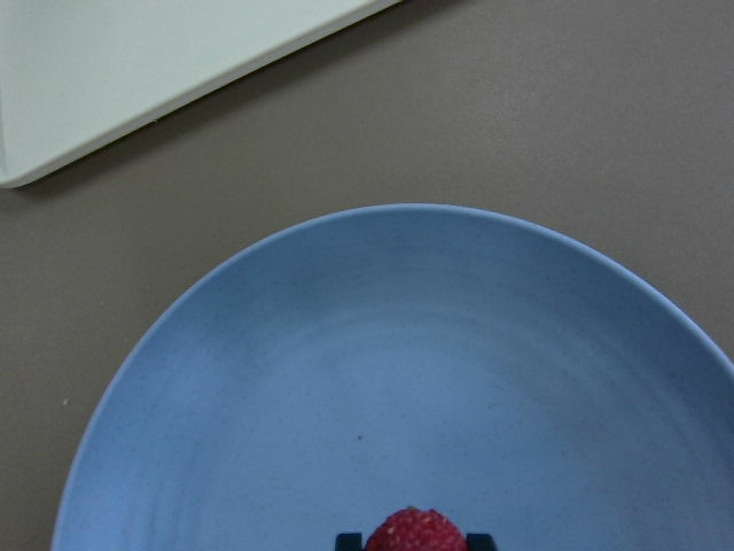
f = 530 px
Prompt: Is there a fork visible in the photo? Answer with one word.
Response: No

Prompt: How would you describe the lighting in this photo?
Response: Dim and rather flat

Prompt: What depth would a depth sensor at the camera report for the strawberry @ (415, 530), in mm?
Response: approx. 128 millimeters

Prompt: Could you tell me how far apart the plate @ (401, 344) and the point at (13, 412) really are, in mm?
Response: approx. 178 millimeters

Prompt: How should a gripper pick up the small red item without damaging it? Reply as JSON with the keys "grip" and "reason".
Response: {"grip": "close slowly on its sides with light force", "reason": "it looks like a soft berry that could bruise or be crushed"}

